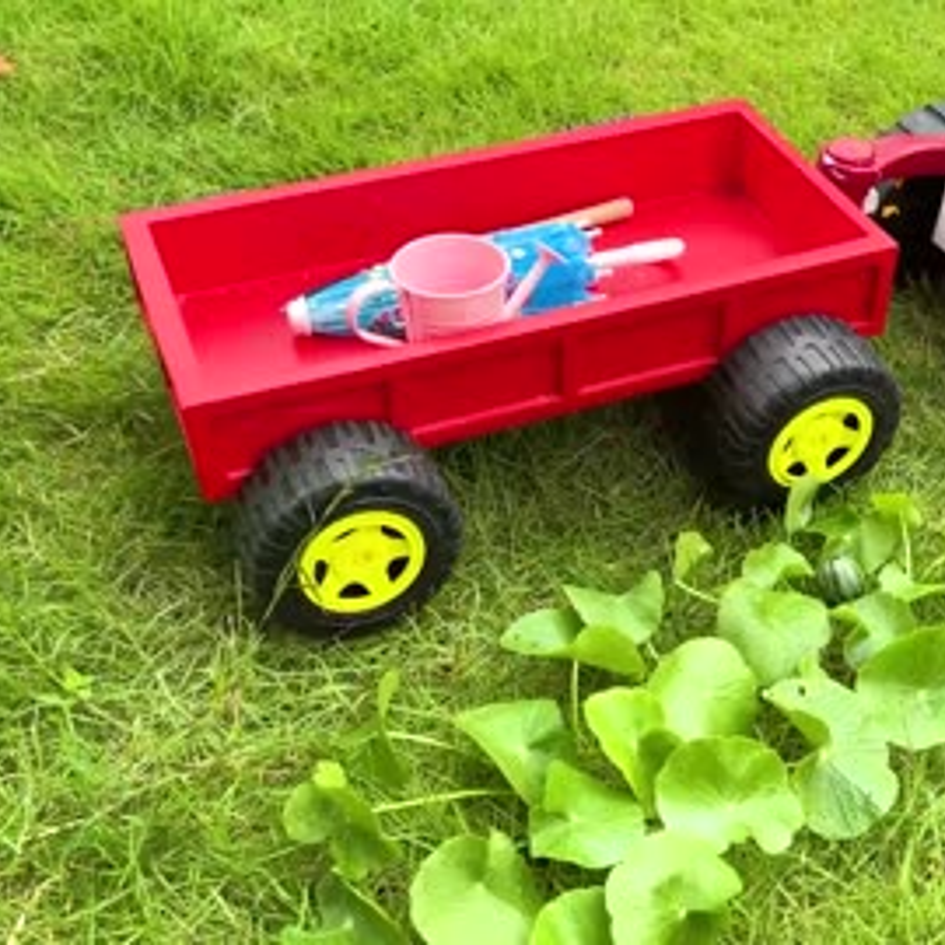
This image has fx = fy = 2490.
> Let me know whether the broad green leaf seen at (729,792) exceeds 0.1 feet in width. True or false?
true
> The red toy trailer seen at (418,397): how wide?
0.8 feet
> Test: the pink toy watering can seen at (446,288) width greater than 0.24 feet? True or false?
false
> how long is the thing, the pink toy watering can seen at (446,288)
0.4 feet
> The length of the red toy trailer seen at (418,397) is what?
1.4 feet
